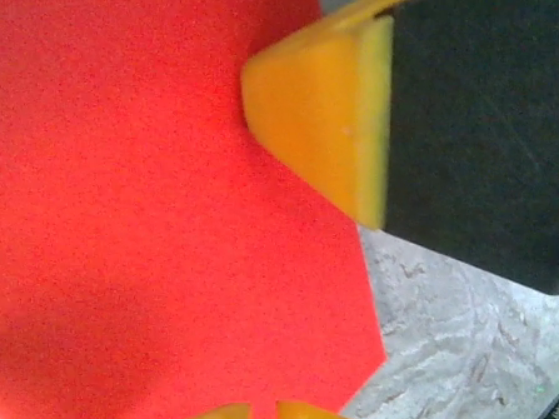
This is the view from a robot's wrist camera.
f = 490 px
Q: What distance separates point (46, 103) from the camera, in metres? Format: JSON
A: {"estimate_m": 0.080}
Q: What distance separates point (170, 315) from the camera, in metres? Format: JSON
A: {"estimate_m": 0.103}
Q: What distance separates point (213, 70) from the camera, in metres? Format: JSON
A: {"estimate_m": 0.100}
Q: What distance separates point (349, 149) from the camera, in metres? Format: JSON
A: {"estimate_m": 0.082}
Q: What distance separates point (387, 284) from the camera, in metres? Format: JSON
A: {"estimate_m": 0.159}
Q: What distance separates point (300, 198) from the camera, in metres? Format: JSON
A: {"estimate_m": 0.123}
